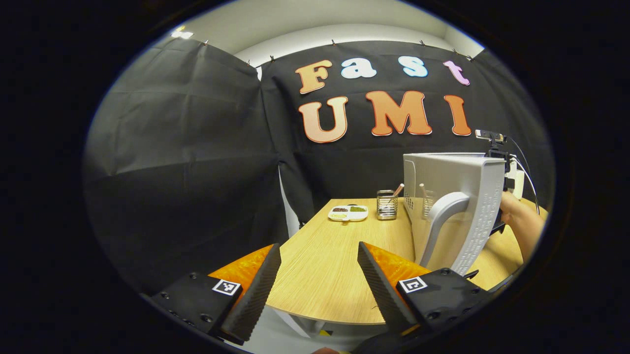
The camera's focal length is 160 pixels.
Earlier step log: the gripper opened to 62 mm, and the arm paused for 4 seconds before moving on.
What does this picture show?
A fisheye view past two gripper jaws shows a wooden table with a silver-grey appliance, a white divided dish and a dark pen holder, in front of black curtains with large letters on them.
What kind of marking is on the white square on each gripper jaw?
A black-and-white square marker
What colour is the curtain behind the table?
Black
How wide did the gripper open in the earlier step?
The gripper opened to 62 mm.
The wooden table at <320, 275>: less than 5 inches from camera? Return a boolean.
false
